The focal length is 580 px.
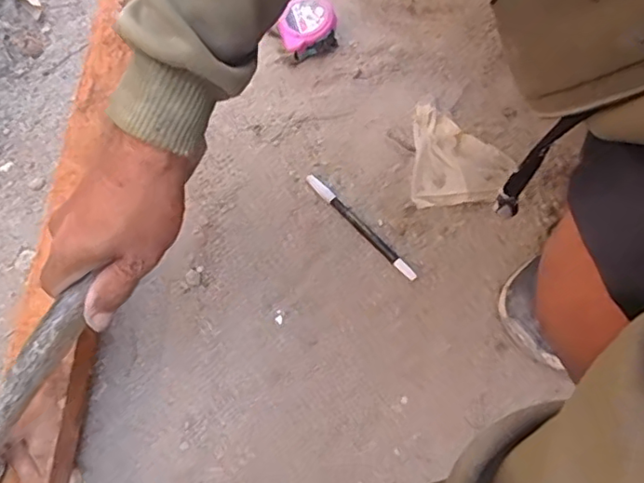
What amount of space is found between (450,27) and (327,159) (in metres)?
0.237

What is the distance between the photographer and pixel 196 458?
1.545 ft

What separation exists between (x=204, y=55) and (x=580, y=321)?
0.803 feet

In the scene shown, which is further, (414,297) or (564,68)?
(414,297)

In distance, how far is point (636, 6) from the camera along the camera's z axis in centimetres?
15.0

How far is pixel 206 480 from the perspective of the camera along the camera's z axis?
46.5 centimetres

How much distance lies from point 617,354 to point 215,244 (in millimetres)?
439

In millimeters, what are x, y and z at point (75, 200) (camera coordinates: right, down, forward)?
(-162, -27, 369)

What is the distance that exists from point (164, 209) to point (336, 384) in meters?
0.227

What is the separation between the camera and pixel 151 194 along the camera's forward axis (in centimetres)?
36.2

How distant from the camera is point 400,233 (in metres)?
0.569

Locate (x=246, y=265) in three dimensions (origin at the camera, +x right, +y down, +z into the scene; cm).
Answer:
(-7.3, 2.3, 55.0)

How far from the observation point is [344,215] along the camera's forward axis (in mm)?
569

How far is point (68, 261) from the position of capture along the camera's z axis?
14.48 inches

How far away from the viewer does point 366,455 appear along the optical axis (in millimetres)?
483

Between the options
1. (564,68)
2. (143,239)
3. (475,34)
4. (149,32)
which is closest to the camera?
(564,68)

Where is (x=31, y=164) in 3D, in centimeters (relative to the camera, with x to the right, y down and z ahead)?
(-30.5, -8.1, 58.2)

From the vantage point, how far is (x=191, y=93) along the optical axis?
349 millimetres

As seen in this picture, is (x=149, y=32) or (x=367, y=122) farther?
(x=367, y=122)

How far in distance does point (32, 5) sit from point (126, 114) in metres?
0.421

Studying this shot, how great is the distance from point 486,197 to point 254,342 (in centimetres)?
26.7

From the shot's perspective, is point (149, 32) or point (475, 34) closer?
point (149, 32)

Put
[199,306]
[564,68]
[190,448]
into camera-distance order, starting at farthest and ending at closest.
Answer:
[199,306] → [190,448] → [564,68]
